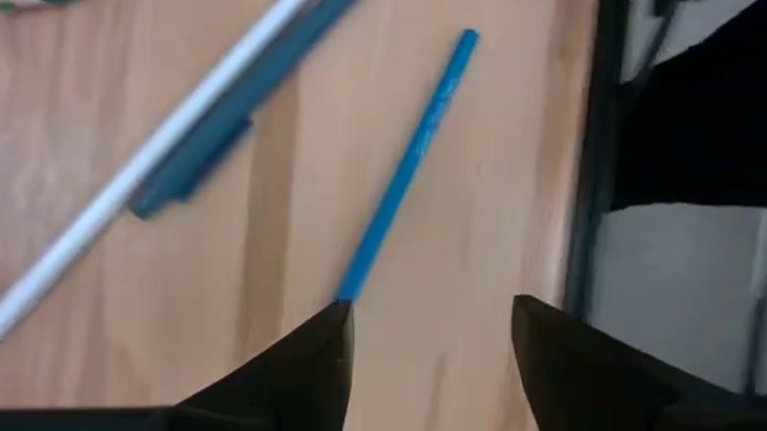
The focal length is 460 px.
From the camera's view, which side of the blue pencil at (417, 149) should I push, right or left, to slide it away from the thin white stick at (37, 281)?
Left.
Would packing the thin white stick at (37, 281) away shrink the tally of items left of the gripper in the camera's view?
Yes.
